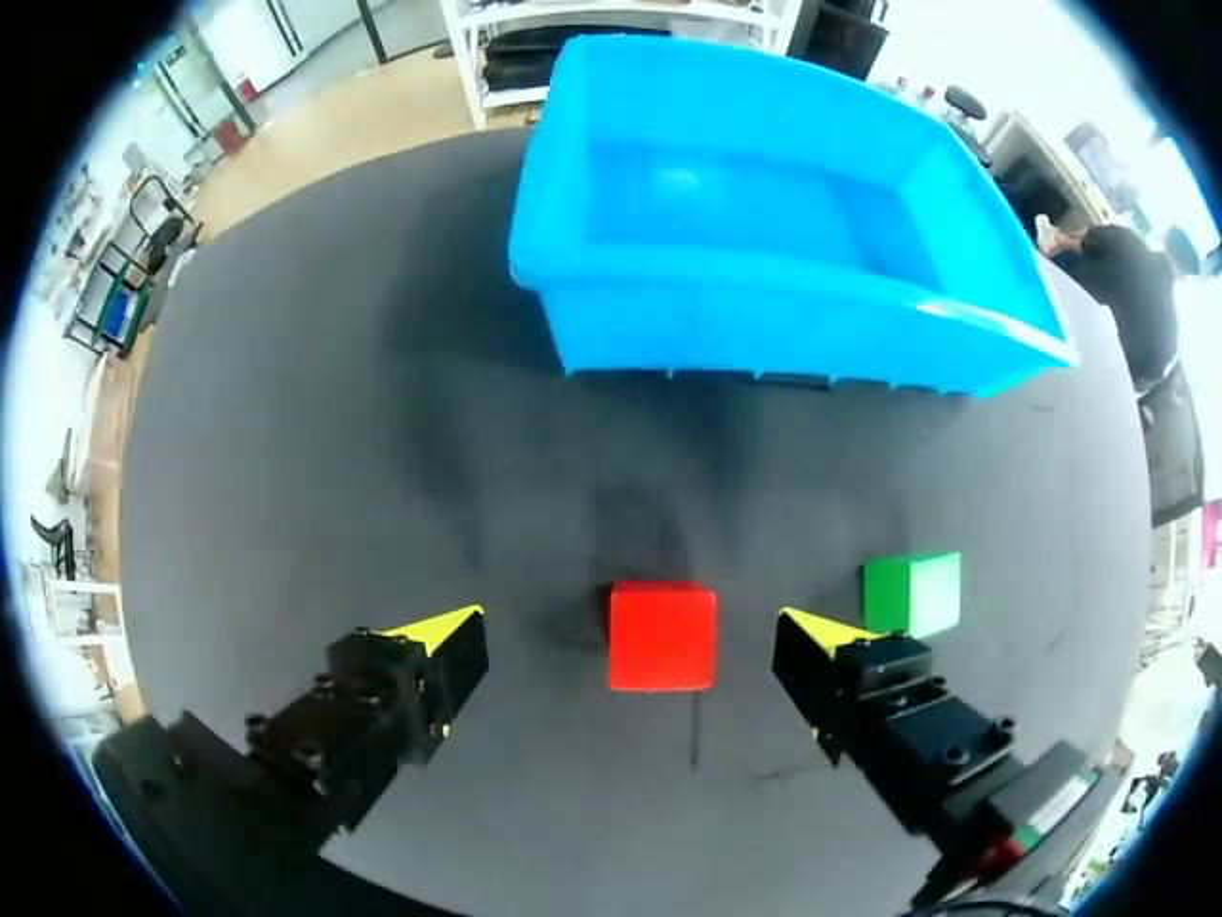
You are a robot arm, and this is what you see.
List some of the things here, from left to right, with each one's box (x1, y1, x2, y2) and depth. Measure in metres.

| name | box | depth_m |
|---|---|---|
| red cube | [607, 581, 716, 693] | 0.103 |
| green cube | [863, 552, 960, 640] | 0.106 |

